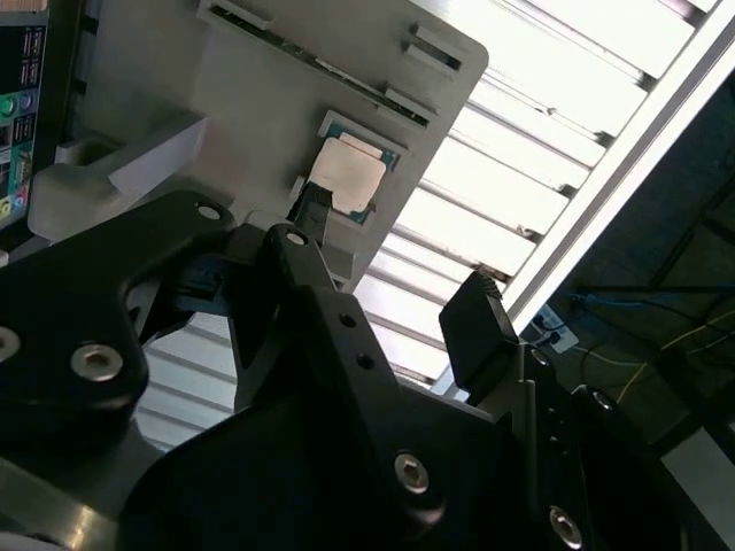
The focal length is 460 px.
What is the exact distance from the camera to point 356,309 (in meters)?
0.093

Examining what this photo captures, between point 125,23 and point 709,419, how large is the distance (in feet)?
4.763

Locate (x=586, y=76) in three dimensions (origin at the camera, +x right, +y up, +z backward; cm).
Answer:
(13.8, 12.3, -28.2)

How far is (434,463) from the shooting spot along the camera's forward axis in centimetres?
6.7

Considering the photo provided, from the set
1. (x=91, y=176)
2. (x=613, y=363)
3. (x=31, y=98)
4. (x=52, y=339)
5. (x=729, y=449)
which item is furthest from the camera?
(x=613, y=363)

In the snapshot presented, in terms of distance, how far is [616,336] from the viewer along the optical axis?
133.8 centimetres

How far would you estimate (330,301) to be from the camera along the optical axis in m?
0.091

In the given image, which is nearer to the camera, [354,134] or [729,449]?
[354,134]

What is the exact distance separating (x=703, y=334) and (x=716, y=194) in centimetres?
44.0

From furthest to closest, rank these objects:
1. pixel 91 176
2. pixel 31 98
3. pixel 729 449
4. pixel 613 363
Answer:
pixel 613 363
pixel 729 449
pixel 31 98
pixel 91 176

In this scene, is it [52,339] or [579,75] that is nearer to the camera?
[52,339]

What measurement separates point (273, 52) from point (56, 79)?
0.133m

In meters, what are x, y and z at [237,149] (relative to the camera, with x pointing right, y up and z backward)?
(-0.086, 0.082, -0.302)

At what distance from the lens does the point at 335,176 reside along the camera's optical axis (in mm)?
295

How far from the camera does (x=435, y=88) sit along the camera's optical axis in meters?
0.280

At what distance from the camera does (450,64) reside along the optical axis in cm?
26.3

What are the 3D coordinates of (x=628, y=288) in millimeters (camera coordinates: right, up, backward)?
(711, -45, -1220)

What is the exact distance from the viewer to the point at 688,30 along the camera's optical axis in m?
0.269

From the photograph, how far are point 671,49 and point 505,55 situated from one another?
0.329 ft

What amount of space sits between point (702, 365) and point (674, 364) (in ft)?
0.461

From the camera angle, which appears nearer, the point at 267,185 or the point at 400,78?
the point at 400,78

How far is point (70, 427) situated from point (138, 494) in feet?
0.039

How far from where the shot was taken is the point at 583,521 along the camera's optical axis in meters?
0.071
